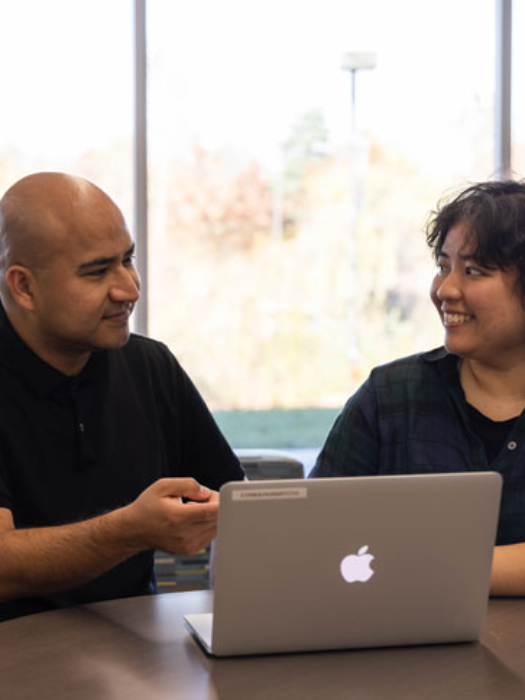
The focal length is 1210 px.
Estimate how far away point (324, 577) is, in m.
1.514
